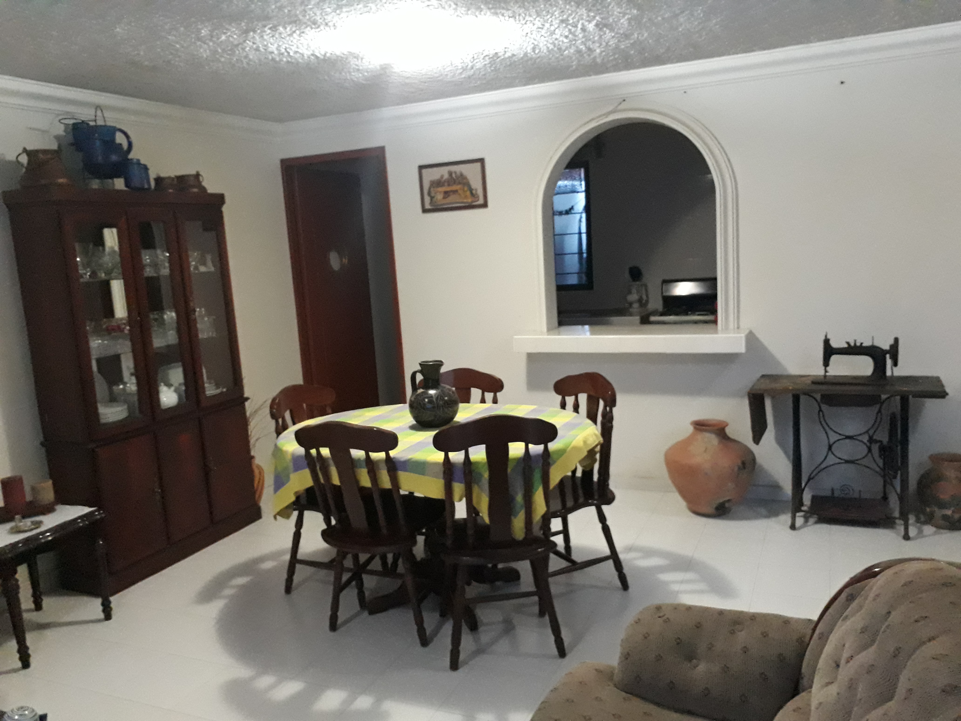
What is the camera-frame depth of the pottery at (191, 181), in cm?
427.4
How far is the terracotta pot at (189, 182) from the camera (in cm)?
427.4
